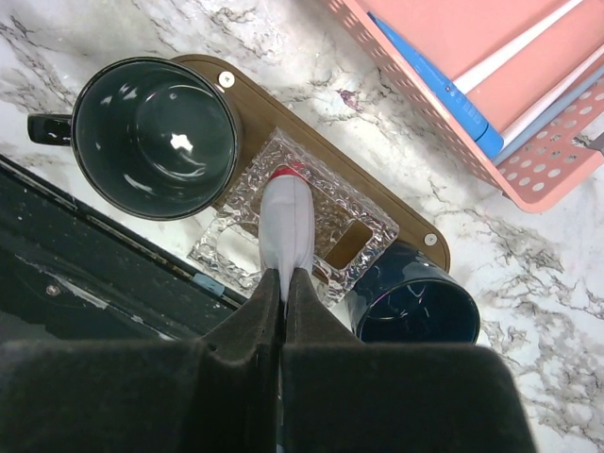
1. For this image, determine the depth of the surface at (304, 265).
About 14.9 cm.
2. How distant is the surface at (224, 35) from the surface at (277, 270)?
About 23.1 cm.
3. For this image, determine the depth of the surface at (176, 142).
About 28.1 cm.
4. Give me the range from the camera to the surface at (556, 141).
About 29.5 cm.
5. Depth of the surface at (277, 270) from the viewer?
About 14.3 cm.
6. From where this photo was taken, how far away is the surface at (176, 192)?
About 25.7 cm.
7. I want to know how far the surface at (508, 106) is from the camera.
About 32.0 cm.
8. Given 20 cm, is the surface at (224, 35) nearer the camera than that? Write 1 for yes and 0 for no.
0
